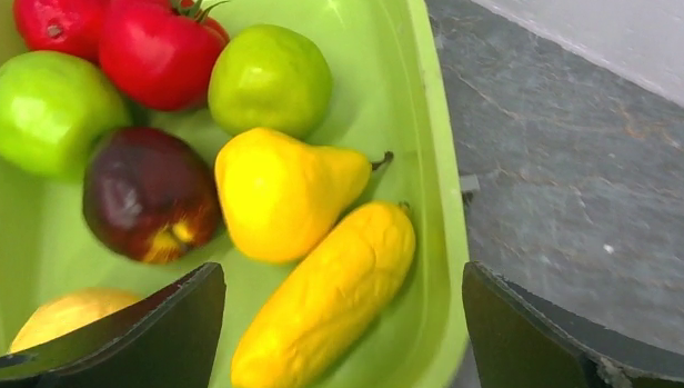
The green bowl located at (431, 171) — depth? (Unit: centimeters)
22.1 cm
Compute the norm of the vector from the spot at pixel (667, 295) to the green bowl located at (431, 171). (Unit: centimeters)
17.9 cm
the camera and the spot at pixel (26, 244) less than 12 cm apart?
nope
